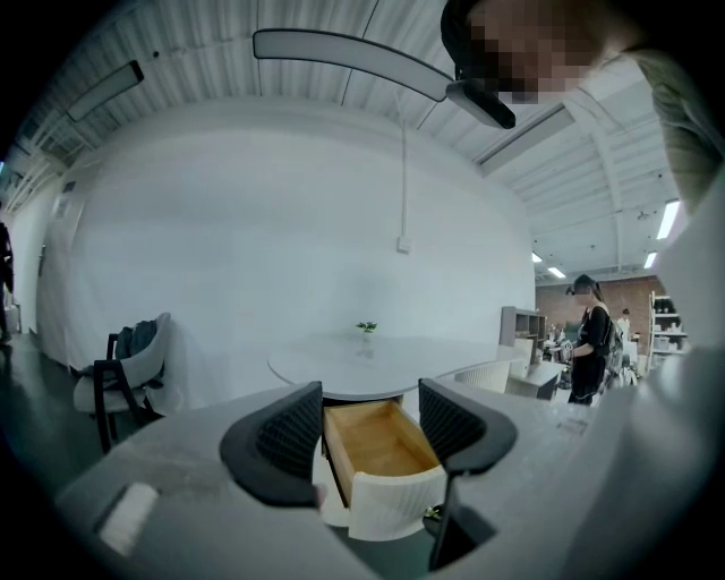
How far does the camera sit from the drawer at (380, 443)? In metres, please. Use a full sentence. The drawer at (380, 443) lies at roughly 0.394 m from the camera.
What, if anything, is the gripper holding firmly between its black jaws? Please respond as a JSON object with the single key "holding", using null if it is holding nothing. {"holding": null}
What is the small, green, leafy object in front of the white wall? It appears to be a small plant.
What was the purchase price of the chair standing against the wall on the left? The price of the chair cannot be determined from the photo.
